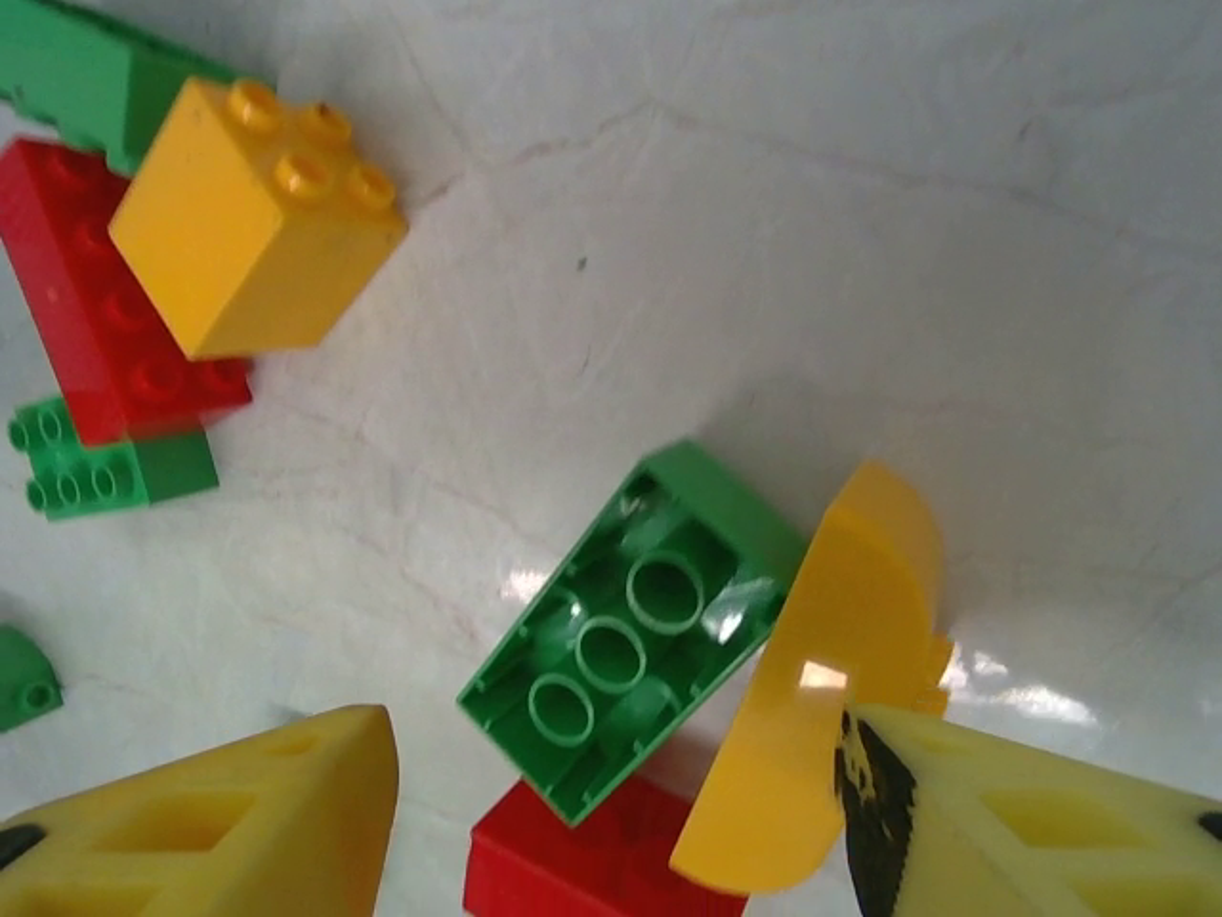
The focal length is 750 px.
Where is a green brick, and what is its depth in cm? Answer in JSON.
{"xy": [663, 600], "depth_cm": 12.2}
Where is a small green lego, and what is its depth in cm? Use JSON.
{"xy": [31, 696], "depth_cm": 25.1}
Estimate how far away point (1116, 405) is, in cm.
10.3
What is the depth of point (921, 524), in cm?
11.0
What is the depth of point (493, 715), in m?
0.141
